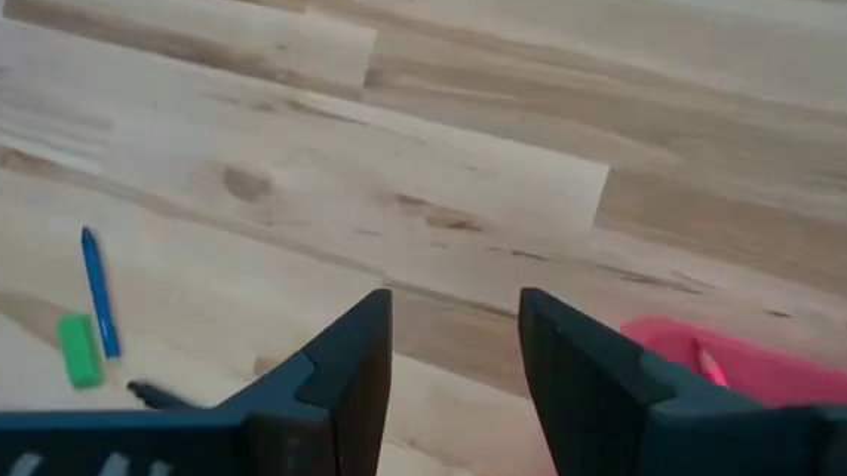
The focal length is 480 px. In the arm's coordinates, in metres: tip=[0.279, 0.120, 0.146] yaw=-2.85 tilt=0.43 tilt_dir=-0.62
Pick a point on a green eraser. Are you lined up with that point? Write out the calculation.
Green eraser: at (74, 324)
Spot straight below the gripper: (515, 255)
Offset right in the picture ≈ -0.291 m
Offset up in the picture ≈ -0.054 m
Picture right, in the arm's axes = (cos(yaw), sin(yaw)) = (cos(-2.85), sin(-2.85)) = (-0.958, -0.287)
Picture up, in the arm's axes = (-sin(yaw), cos(yaw)) = (0.287, -0.958)
Move = offset right · picture right + offset up · picture up = -0.291 · (-0.958, -0.287) + (-0.054) · (0.287, -0.958) = (0.263, 0.135) m
Target = tip + move = (0.279, 0.120) + (0.263, 0.135) = (0.542, 0.255) m
Distance to move = √(0.263² + 0.135²) = 0.296 m
Lined up (within 0.02 m)? 0.296 ≥ 0.02, so no
